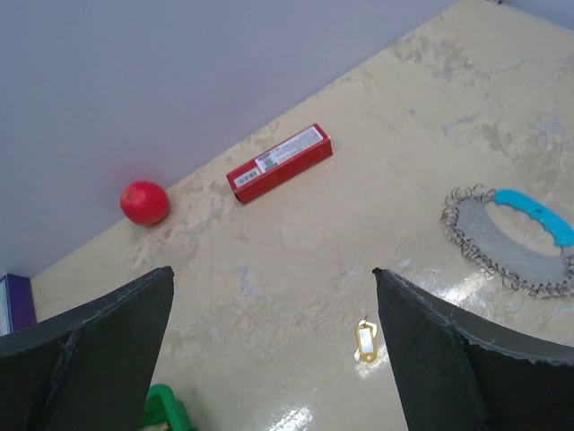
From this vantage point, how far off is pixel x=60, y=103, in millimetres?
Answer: ~485 mm.
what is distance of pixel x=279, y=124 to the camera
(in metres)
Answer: ~0.699 m.
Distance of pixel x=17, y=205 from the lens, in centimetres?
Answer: ~54.4 cm.
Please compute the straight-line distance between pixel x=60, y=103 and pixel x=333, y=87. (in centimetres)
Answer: ~48.3 cm.
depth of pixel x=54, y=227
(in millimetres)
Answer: ~601 mm.
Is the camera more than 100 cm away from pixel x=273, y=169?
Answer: No.
